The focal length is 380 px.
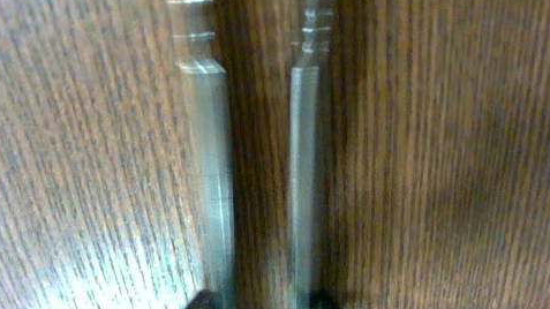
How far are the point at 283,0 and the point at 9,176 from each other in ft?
0.231

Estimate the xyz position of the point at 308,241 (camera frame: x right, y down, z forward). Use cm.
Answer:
(0.8, 2.1, 8.8)

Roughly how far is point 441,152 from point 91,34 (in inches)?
2.99

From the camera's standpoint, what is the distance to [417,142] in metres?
0.082

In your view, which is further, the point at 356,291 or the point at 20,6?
the point at 356,291

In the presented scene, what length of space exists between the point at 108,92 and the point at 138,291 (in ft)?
0.163

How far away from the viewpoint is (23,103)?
7.7 cm

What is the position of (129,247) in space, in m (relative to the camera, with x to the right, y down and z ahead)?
(-0.035, 0.022, 0.088)

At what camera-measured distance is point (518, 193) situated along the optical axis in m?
0.086

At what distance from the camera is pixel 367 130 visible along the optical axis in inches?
3.17

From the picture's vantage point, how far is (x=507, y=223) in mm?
88

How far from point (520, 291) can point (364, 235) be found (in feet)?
0.147

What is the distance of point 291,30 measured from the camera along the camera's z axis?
7.4 centimetres

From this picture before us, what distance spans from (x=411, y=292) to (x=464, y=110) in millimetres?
47

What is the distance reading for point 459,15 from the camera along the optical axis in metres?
0.074

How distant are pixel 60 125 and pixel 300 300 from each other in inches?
2.72

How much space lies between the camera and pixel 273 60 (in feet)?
0.249

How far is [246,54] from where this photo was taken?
75 mm

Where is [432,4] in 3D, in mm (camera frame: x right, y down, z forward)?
(30, -29, 73)
